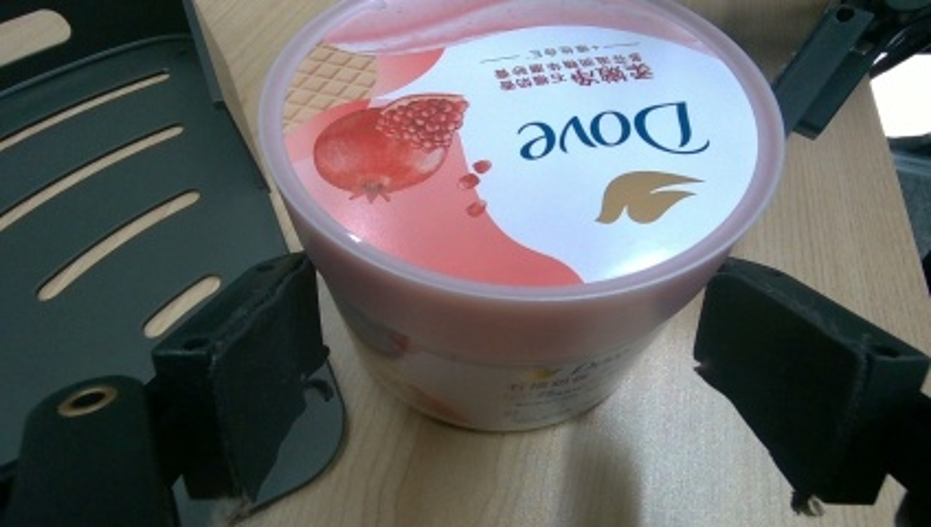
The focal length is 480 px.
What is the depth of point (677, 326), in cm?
14.1
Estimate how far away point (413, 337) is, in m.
0.074
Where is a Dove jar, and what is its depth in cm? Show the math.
Pixel: (521, 148)
Opposite edges: (290, 215), (758, 215)
Apparent size = 758 - 290 = 468 px
Actual size ~ 6.7 cm
Depth = focal length * actual size / apparent size = 480 * 6.7 / 468 = 6.9 cm
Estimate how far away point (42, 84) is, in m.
0.205
